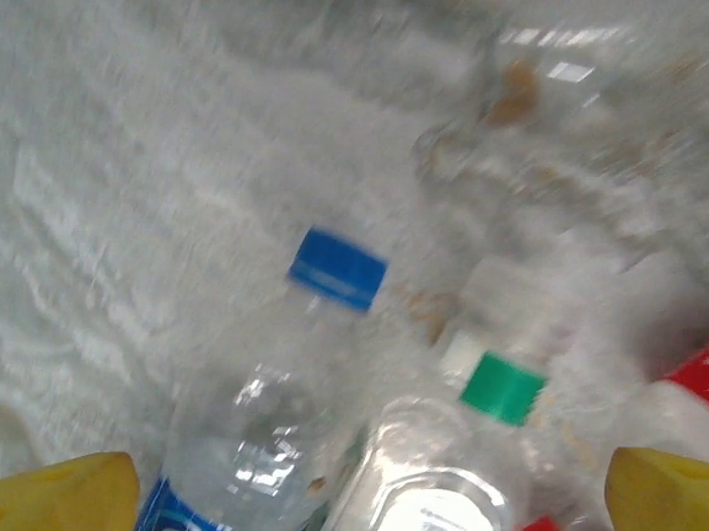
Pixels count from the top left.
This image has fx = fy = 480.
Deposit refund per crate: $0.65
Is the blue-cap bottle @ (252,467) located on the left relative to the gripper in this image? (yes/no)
yes
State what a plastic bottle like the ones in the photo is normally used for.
Holding drinks
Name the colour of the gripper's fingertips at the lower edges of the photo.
Yellow
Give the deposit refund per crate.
$0.65
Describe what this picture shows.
Yellow gripper fingertips reach towards clear plastic bottles, one with a blue cap, lying among crumpled transparent plastic on a greyish surface.
